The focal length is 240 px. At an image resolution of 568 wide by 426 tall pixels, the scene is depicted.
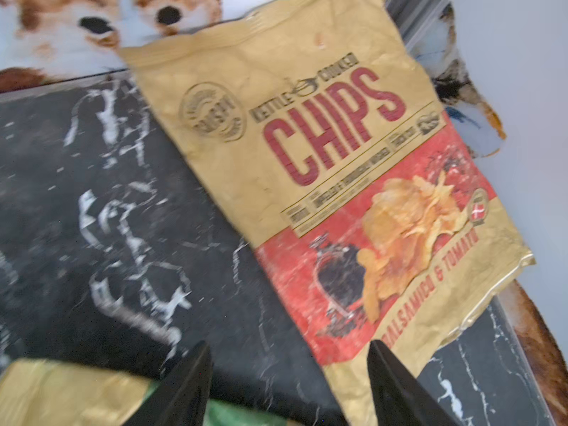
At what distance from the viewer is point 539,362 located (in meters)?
0.25

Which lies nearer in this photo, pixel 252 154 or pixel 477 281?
pixel 252 154

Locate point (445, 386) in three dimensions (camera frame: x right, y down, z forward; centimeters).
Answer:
(13.0, 13.0, 18.6)

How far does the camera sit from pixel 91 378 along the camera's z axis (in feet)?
0.41

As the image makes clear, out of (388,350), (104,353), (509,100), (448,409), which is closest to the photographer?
(388,350)

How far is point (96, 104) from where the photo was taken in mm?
175

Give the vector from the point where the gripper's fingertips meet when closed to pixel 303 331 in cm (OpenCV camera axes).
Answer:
(0.9, 2.1, 6.0)

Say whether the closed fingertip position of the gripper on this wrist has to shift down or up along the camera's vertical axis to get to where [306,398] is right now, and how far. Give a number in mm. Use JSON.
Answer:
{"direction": "down", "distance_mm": 69}

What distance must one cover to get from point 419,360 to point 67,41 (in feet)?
1.09

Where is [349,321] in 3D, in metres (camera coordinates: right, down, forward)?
(0.044, 0.068, 0.157)

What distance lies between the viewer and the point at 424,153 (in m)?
0.19

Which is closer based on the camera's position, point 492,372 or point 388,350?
point 388,350

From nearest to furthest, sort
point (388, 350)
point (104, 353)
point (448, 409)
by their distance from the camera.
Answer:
point (388, 350), point (104, 353), point (448, 409)

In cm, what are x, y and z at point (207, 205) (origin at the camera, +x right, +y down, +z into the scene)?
(-5.6, -0.5, 17.7)

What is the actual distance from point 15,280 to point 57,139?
8.6 centimetres

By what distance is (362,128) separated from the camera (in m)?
0.18

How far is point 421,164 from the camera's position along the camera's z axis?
18.7cm

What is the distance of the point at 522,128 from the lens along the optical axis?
0.20 metres

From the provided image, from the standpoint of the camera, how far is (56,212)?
15.7 cm

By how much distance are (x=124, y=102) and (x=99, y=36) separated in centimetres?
4.7

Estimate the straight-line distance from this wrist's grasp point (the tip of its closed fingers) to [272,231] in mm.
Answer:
78

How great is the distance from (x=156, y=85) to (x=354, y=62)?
152 mm

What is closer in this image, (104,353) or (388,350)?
(388,350)

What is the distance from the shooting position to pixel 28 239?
0.15m

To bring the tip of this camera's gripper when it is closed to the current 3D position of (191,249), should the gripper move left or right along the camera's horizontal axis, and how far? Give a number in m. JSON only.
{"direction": "left", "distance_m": 0.068}

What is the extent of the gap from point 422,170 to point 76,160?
0.25 metres
